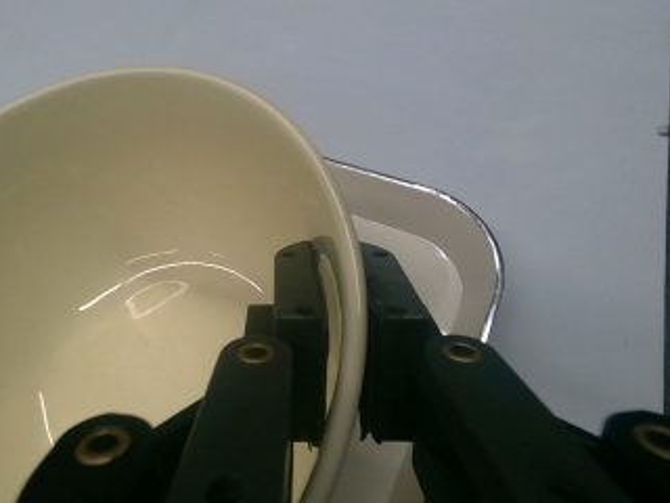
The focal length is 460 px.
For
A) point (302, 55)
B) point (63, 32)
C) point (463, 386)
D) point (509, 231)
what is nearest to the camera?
point (463, 386)

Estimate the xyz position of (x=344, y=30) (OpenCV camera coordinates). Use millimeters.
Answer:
(4, -114, 235)

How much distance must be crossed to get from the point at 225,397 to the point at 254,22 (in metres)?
0.24

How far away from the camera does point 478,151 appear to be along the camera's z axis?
18.7 cm

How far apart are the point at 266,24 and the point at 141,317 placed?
17.2 cm

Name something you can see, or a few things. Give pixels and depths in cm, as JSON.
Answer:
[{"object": "bowl", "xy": [107, 283], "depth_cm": 16.4}]

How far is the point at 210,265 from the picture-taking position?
0.547 ft

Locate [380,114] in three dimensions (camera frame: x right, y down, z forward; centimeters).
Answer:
(1.9, -6.0, 20.2)

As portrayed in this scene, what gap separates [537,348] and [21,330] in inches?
6.75

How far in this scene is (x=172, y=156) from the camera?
149 millimetres

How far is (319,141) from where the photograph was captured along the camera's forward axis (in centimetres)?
19.5

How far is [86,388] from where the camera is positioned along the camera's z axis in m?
0.14

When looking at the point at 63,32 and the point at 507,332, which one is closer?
the point at 507,332

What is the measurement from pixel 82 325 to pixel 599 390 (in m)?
0.17

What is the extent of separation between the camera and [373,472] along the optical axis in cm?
12.7

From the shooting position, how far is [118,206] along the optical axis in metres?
0.16

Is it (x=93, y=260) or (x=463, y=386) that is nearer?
(x=463, y=386)

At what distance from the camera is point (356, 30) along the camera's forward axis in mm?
234
